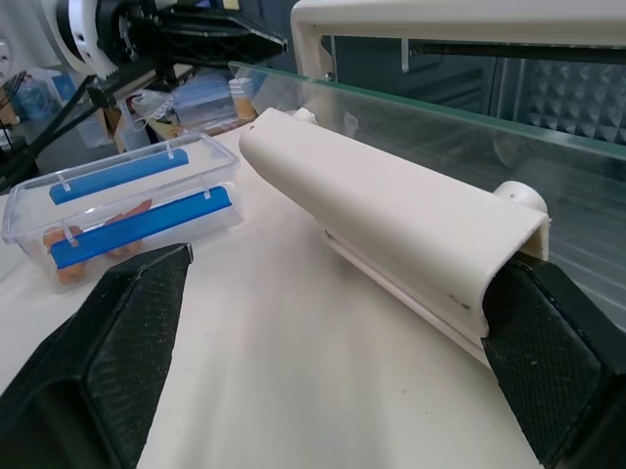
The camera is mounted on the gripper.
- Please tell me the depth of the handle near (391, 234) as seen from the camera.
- 93 millimeters.
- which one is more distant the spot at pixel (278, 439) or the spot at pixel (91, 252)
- The spot at pixel (91, 252).
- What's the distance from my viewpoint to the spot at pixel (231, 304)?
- 293 millimeters.
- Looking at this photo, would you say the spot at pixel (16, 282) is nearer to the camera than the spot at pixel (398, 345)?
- No.
